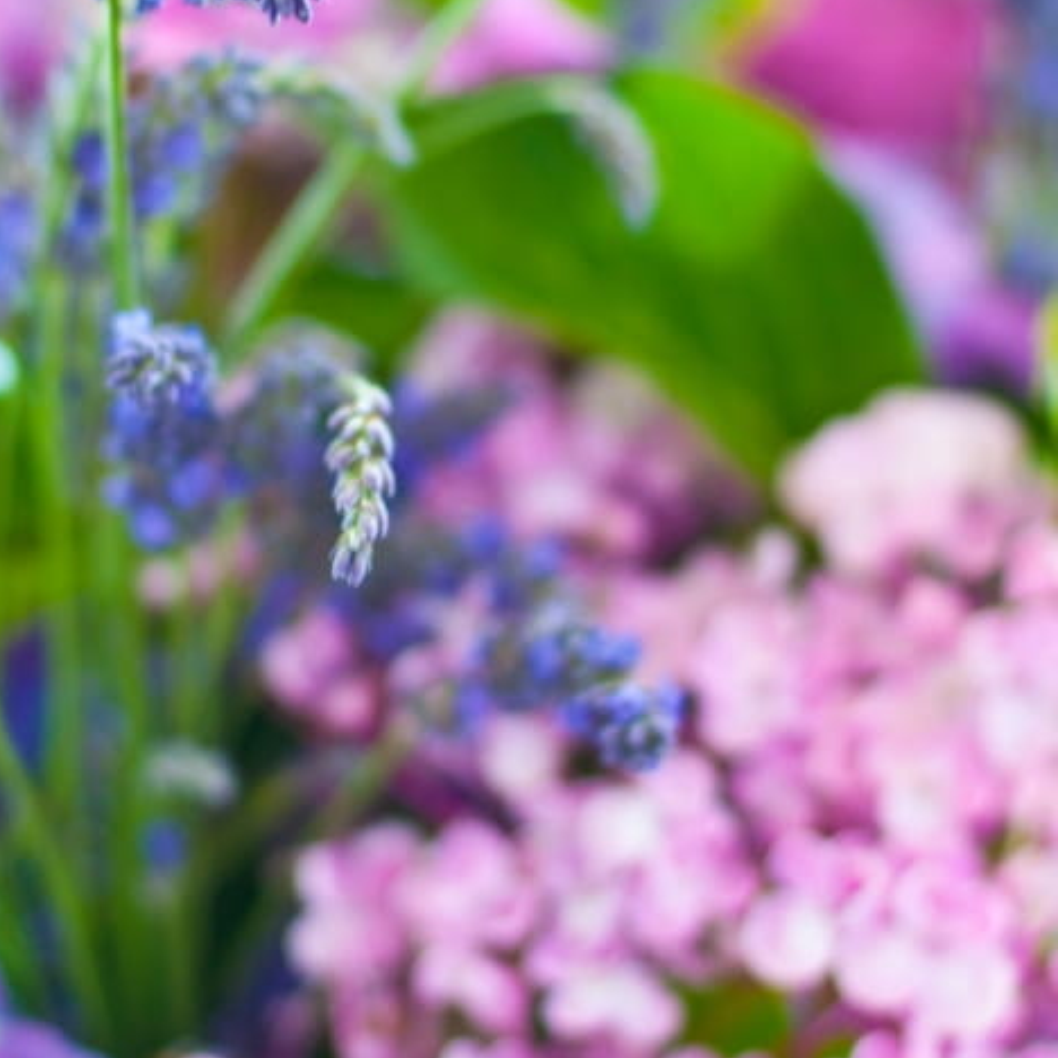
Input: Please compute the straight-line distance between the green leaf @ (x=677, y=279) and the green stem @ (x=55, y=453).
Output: 94 mm.
